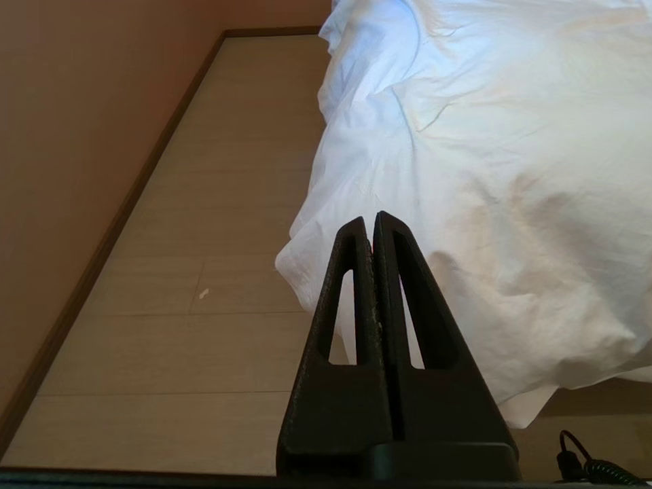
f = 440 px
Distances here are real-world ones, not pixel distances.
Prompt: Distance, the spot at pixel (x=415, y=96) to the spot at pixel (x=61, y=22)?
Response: 93.5 cm.

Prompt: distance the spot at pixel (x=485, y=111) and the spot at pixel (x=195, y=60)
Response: 178.1 cm.

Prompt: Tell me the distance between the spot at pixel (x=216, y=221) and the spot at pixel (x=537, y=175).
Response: 98.3 cm.

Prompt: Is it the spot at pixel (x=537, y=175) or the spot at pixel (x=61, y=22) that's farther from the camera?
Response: The spot at pixel (x=61, y=22).

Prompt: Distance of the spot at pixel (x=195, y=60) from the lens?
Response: 192.6 cm.

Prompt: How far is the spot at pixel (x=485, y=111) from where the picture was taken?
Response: 44.1 cm.

